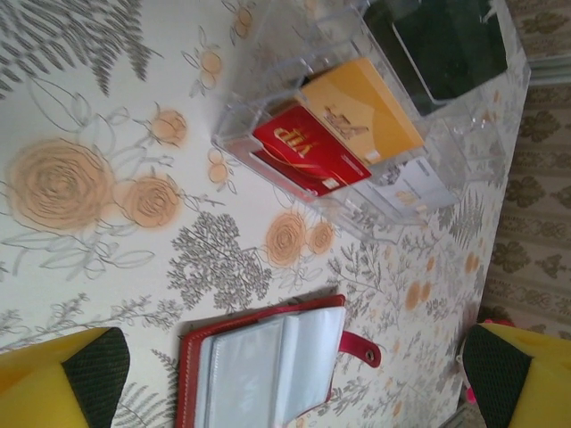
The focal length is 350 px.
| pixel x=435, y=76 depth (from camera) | 0.188 m. |
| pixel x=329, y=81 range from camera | 0.172 m. |
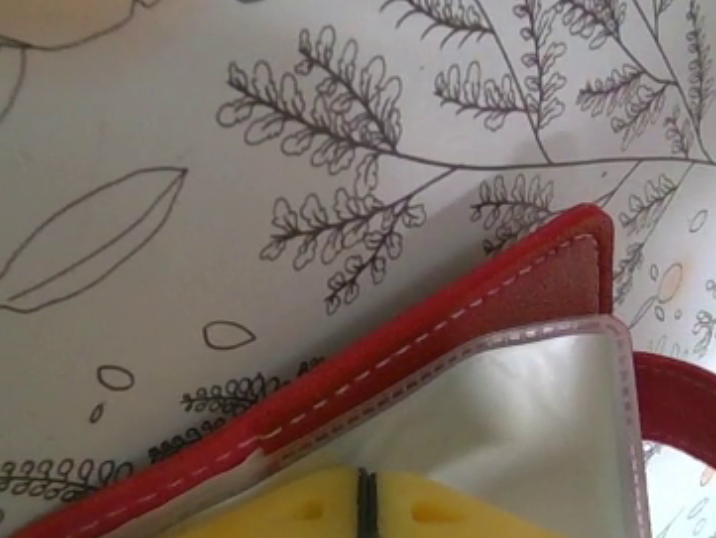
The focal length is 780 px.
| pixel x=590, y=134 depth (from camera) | 0.120 m. |
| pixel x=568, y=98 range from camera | 0.112 m. |
